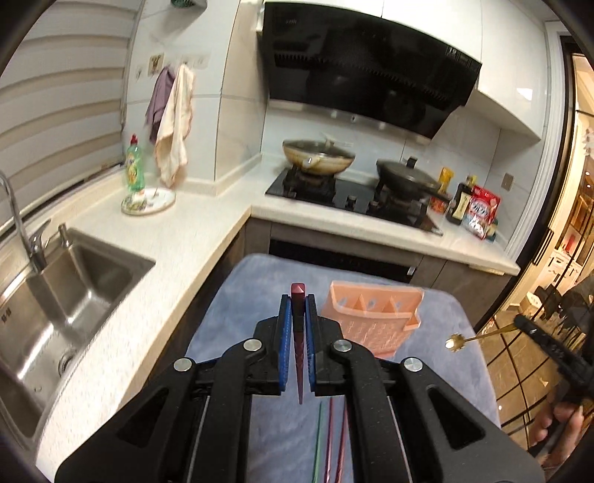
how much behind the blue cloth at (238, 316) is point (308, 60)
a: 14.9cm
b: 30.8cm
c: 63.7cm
b
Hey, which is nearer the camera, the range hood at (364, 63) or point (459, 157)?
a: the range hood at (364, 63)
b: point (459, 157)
a
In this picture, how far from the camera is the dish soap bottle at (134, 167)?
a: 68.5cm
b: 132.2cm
a
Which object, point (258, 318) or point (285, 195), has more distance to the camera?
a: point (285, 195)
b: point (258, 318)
a
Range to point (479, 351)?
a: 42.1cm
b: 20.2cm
a
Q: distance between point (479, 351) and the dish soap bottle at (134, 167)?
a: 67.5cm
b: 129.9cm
b
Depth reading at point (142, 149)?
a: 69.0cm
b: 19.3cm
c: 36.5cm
a
